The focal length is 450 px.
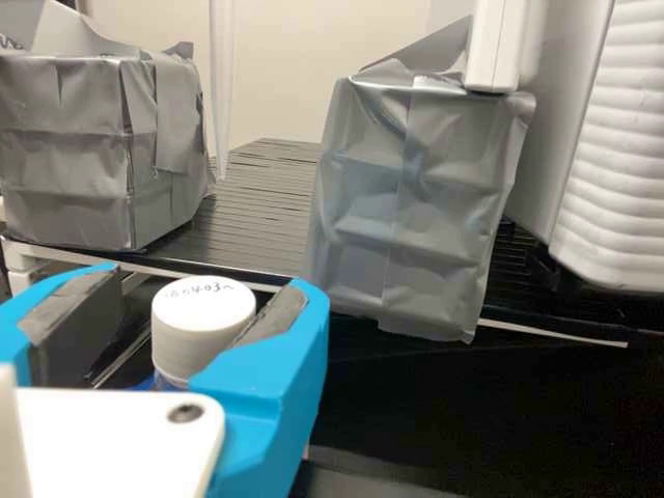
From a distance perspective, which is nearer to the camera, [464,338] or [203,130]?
[464,338]

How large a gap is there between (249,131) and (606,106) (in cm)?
70.0

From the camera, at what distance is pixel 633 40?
167 mm

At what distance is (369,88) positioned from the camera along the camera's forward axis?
194 millimetres

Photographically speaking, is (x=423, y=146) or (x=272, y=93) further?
(x=272, y=93)

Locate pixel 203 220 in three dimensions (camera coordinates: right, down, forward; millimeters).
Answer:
(-101, -23, 357)

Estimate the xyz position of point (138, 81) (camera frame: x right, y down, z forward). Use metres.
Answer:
(-0.110, -0.096, 0.261)

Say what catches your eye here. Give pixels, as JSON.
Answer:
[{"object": "white cap", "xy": [202, 309]}]

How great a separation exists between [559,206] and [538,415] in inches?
10.65

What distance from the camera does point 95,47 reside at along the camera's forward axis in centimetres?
29.3

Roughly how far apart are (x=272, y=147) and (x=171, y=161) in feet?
1.311

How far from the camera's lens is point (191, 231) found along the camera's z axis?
13.03 inches

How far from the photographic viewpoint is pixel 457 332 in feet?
0.759

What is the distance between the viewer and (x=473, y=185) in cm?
20.0

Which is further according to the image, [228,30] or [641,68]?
[228,30]

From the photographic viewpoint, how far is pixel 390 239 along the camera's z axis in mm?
218

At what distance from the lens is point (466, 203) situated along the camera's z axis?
204 millimetres

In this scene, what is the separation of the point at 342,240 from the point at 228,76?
94 millimetres
